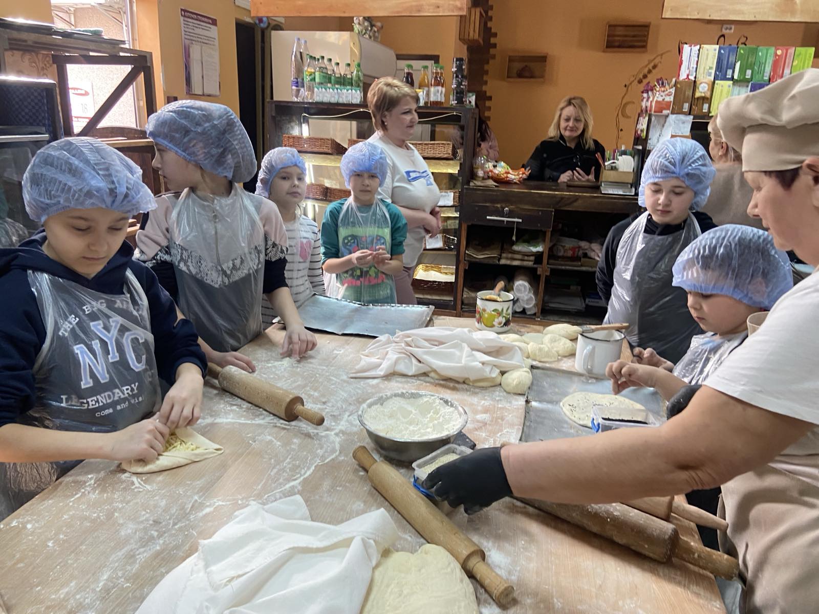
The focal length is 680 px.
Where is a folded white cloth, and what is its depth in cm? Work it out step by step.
Location: (438, 354)
Endpoints: (361, 356), (520, 353)
Span in pixels = √((520 - 361)² + (356 - 353)²) = 159 px
True span ≈ 46.5 cm
Depth = focal length × true span / span in pixels = 680 × 46.5 / 159 = 198.9 cm
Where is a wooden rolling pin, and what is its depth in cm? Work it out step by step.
Location: (641, 534)
Endpoints: (522, 499), (739, 569)
Span in pixels = √((739 - 522)² + (569 - 499)²) = 228 px
True span ≈ 42.7 cm
Depth = focal length × true span / span in pixels = 680 × 42.7 / 228 = 127.4 cm
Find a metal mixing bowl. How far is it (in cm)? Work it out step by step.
Location: (409, 444)
Endpoints: (364, 430), (462, 428)
Span in pixels = √((462 - 364)² + (430 - 428)²) = 98 px
True span ≈ 21.8 cm
Depth = focal length × true span / span in pixels = 680 × 21.8 / 98 = 151.3 cm
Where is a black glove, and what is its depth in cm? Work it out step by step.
Location: (470, 481)
Endpoints: (424, 488), (505, 474)
Span in pixels = √((505 - 424)² + (488 - 474)²) = 82 px
True span ≈ 15.7 cm
Depth = focal length × true span / span in pixels = 680 × 15.7 / 82 = 130.2 cm
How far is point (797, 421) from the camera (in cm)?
109.6
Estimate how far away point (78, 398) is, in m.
1.55
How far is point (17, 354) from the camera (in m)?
1.42
